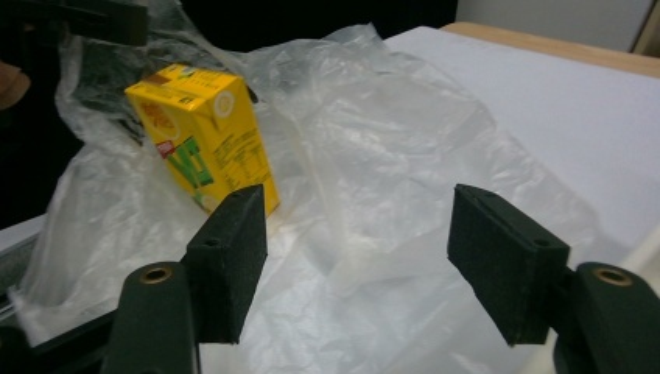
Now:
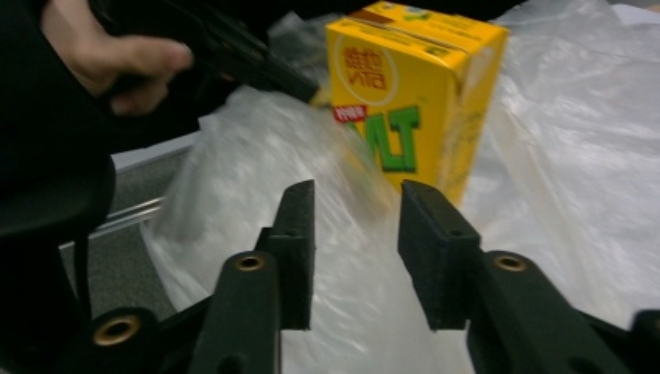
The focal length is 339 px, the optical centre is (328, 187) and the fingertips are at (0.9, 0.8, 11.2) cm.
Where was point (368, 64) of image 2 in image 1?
[156, 113]
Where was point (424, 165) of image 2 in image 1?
[215, 176]
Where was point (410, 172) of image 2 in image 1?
[211, 182]
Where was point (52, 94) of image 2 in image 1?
out of view
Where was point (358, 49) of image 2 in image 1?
[147, 103]
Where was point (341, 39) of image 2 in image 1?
[135, 98]
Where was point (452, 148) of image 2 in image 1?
[236, 160]
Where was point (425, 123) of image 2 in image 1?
[201, 147]
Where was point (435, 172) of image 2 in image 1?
[223, 179]
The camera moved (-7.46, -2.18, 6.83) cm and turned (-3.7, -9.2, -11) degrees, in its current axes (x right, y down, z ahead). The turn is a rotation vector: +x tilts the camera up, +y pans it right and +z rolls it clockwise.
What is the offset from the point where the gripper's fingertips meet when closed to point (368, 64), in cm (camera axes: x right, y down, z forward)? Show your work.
Same point in image 1: (156, 113)
Lens distortion: small
Corrected for the turn = (156, 113) rotated by (3.7, 9.2, 11) degrees = (235, 70)
Parallax in x = 235 - 368 = -133 px
Pixels from centre = 235 - 328 = -93 px
Depth = (focal length * move right - pixels from centre * move ahead) / parallax = (339 * (-7.46) - (-93) * 6.83) / (-133) = (-2528.94 - (-635.19)) / (-133) = -1893.75 / (-133) = 14.2 cm
Right of the camera = (x - centre x) * depth / focal length = (368 - 328) * 14.2 / 339 = 1.7 cm
Down from the camera = (y - centre y) * depth / focal length = (64 - 187) * 14.2 / 339 = -5.2 cm
From the fingertips = (right, down, depth) - fingertips = (1.7, -5.2, 14.2) - (0.9, 0.8, 11.2) = (0.8, -6.0, 3.0) cm
Is that point where the fingertips would close? no
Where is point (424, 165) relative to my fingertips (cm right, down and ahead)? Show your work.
Same point in image 1: (215, 176)
Lens distortion: small
Corrected for the turn = (215, 176) rotated by (3.7, 9.2, 11) degrees = (278, 139)
Parallax in x = 278 - 424 = -146 px
Pixels from centre = 278 - 328 = -50 px
Depth = (focal length * move right - pixels from centre * move ahead) / parallax = (339 * (-7.46) - (-50) * 6.83) / (-146) = (-2528.94 - (-341.5)) / (-146) = -2187.44 / (-146) = 15.0 cm
Right of the camera = (x - centre x) * depth / focal length = (424 - 328) * 15.0 / 339 = 4.2 cm
Down from the camera = (y - centre y) * depth / focal length = (165 - 187) * 15.0 / 339 = -1.0 cm
From the fingertips = (right, down, depth) - fingertips = (4.2, -1.0, 15.0) - (0.9, 0.8, 11.2) = (3.3, -1.8, 3.8) cm
Is that point where the fingertips would close? no
